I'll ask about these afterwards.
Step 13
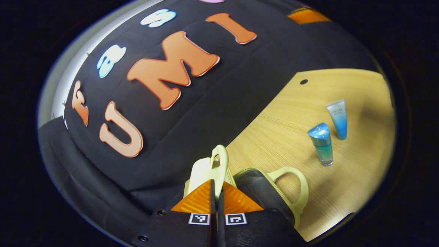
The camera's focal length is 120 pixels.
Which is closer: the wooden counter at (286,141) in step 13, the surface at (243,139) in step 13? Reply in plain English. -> Closer: the wooden counter at (286,141) in step 13
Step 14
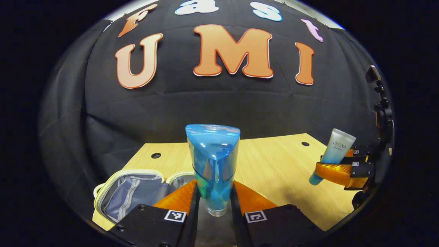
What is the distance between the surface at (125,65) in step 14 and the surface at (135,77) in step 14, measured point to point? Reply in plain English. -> I get 11.8 centimetres.
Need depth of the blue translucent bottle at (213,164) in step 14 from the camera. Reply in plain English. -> 7.7 centimetres.
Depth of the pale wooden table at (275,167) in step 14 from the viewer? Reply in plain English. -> Depth: 45.0 centimetres.
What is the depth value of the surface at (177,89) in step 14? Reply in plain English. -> It's roughly 51.7 centimetres from the lens.
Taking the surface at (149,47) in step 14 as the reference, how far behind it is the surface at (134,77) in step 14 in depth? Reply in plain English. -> 5.9 centimetres farther.
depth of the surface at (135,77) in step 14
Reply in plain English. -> Depth: 44.8 centimetres.
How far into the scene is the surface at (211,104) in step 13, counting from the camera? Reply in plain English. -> Its depth is about 60.5 centimetres.
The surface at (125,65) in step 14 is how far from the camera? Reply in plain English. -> It's about 40.8 centimetres away.
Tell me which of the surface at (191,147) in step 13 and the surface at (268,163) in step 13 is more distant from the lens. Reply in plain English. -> The surface at (191,147) in step 13 is the more distant one.
